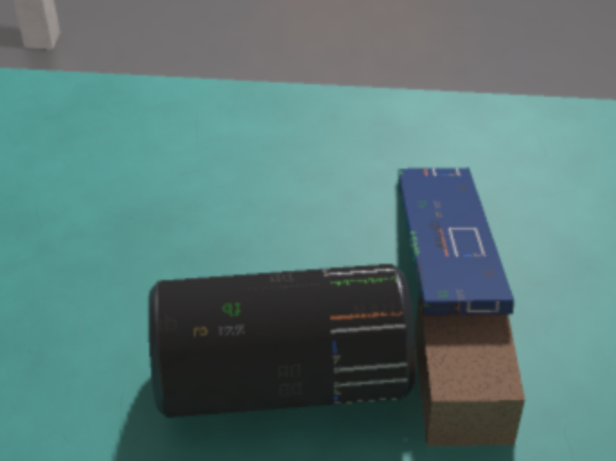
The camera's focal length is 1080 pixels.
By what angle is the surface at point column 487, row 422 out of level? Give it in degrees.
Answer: 90
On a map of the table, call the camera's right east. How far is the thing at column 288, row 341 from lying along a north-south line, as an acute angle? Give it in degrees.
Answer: 85
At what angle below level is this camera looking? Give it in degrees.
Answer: 45
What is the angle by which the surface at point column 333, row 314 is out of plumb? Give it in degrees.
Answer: 68
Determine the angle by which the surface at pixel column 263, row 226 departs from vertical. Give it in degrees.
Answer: 90
